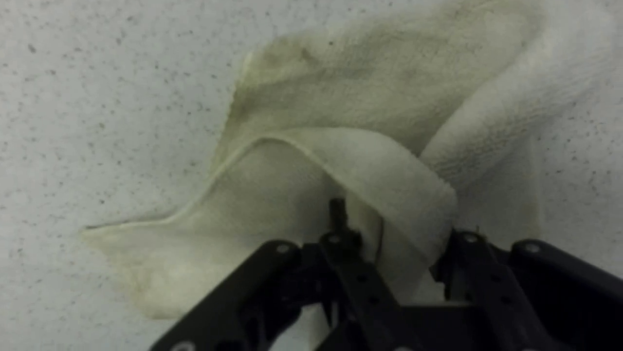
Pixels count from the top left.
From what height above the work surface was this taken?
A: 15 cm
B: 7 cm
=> A: 15 cm
